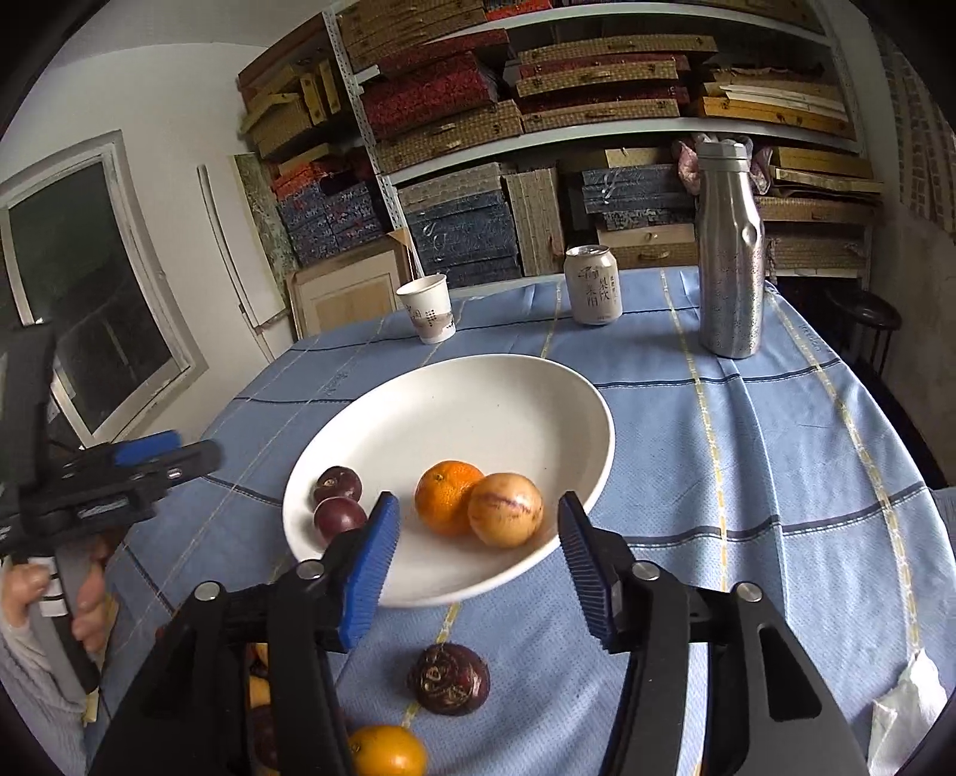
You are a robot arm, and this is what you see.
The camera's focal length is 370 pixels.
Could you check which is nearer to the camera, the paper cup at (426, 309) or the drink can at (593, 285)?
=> The drink can.
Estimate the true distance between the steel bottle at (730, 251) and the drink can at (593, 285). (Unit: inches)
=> About 6.7 inches.
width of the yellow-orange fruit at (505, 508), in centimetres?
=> About 4.3 centimetres.
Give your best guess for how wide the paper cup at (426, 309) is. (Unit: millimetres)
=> About 61 millimetres.
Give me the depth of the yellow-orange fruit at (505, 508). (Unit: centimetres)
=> About 19.0 centimetres.
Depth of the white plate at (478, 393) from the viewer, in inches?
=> About 13.8 inches.
